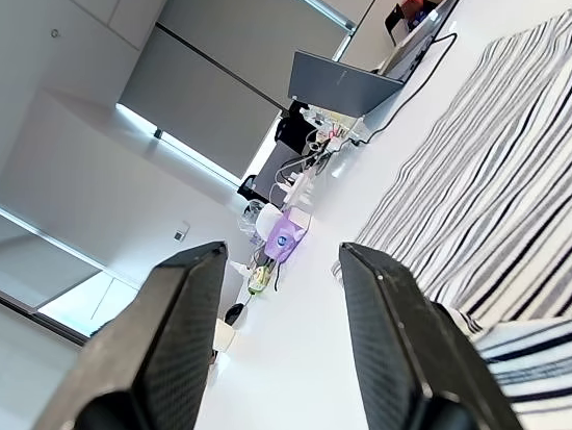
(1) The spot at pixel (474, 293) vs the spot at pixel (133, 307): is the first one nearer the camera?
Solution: No
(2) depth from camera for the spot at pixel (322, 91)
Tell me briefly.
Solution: About 81.8 cm from the camera.
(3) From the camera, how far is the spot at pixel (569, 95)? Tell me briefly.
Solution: About 20.3 cm.
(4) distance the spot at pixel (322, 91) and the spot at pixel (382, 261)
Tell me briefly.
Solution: Close to 81.2 cm.
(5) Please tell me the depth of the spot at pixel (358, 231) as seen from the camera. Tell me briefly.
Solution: The camera is 43.5 cm from the spot at pixel (358, 231).
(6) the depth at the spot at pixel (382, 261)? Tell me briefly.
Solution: Roughly 7.6 cm from the viewpoint.
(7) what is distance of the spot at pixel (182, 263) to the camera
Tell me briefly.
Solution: Roughly 7.5 cm.
